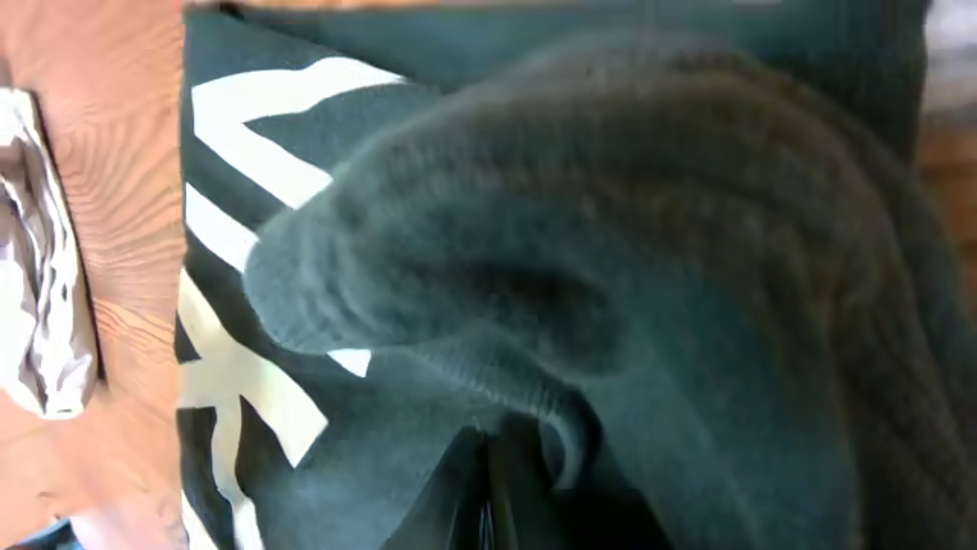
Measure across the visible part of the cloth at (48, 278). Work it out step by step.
Actual span: about 21.3 cm
Endpoints: (48, 155), (48, 417)
Span in the image = 417 - 155 = 262 px
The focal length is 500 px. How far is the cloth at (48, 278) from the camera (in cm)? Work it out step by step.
Distance = focal length * actual span / span in the image = 500 * 21.3 / 262 = 40.6 cm
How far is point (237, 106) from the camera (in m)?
0.181
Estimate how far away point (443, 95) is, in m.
0.125
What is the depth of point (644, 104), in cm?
8.7
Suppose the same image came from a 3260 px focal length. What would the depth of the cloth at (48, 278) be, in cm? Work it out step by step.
Distance = focal length * actual span / span in the image = 3260 * 21.3 / 262 = 265.0 cm
